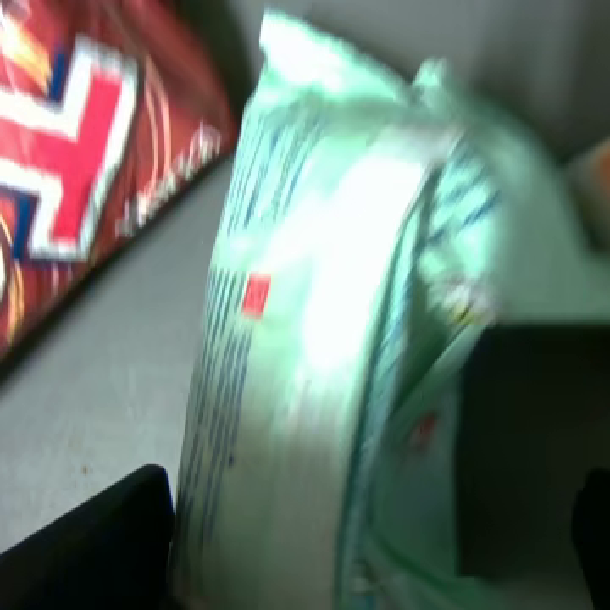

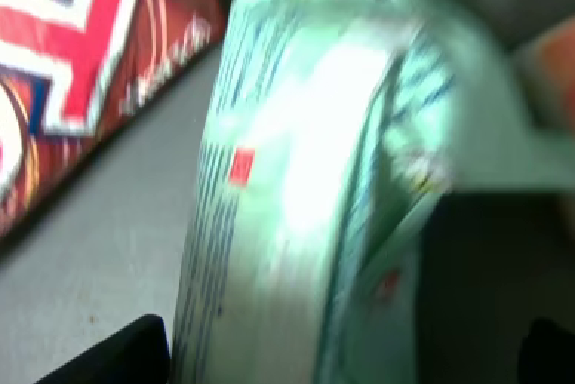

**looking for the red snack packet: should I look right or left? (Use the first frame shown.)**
left

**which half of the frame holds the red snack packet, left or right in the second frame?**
left

